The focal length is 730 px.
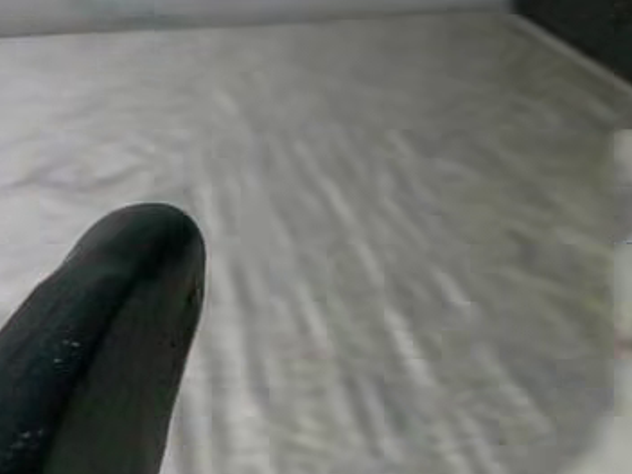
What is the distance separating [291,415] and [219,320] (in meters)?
0.134

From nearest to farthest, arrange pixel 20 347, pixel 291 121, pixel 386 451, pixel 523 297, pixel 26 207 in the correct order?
pixel 20 347
pixel 386 451
pixel 523 297
pixel 26 207
pixel 291 121

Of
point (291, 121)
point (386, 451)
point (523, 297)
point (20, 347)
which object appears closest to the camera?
point (20, 347)

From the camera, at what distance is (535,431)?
56.8 centimetres

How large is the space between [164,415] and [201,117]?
96.1 centimetres

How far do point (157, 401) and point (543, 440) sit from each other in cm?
52.8

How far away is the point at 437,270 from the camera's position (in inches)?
29.31

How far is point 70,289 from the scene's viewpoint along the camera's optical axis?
7.8 cm

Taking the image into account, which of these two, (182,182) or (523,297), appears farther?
(182,182)

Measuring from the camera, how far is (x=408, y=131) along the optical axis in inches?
39.39

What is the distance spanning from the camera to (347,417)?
1.914 feet

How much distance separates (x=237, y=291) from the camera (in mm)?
716

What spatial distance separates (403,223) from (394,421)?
28.6 centimetres

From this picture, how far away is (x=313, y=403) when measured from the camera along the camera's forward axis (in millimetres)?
597

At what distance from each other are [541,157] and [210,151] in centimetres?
43.2

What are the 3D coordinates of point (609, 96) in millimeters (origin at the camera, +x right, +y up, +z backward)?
(467, 224, -1119)

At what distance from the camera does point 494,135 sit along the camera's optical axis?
999mm

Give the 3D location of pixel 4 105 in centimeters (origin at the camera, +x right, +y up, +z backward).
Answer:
(-43.1, 18.4, -105.8)

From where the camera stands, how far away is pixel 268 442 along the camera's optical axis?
0.565m

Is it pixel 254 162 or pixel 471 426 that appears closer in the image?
pixel 471 426

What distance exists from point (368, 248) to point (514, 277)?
154 millimetres

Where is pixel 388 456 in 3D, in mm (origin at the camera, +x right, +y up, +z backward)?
(55, -165, -551)
